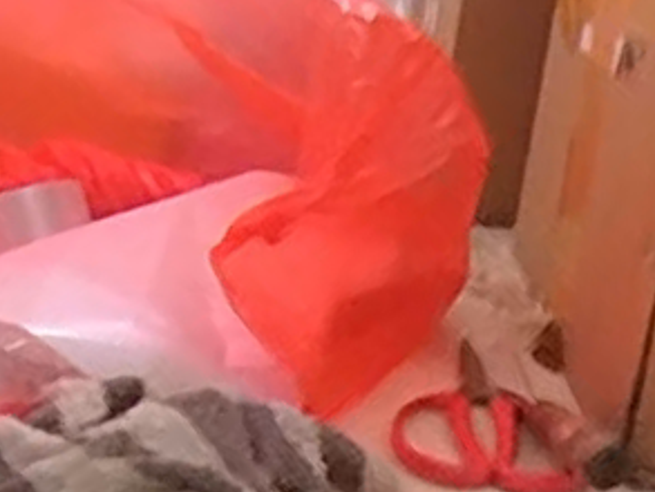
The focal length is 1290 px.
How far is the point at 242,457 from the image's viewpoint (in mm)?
519

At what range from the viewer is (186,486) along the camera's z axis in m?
0.49

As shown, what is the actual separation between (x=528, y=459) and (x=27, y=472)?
0.27 m

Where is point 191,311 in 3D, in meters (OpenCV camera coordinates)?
(-0.073, 0.035, 0.685)

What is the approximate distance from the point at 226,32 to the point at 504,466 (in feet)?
1.15

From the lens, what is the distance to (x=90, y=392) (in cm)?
57.3

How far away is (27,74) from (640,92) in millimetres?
418

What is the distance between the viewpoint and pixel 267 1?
32.97 inches

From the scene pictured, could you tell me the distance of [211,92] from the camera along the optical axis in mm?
955

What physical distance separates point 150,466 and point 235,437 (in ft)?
0.18

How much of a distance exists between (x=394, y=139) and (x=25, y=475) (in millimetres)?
258

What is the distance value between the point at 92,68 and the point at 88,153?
8.2 centimetres

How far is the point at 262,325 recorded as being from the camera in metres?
0.69

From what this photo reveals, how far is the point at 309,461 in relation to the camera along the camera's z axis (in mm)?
547

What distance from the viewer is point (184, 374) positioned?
0.65m

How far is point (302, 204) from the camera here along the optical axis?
635 mm

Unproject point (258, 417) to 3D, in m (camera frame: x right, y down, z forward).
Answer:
(-0.030, 0.073, 0.545)

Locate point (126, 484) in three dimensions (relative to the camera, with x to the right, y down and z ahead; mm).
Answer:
(-77, 91, 487)
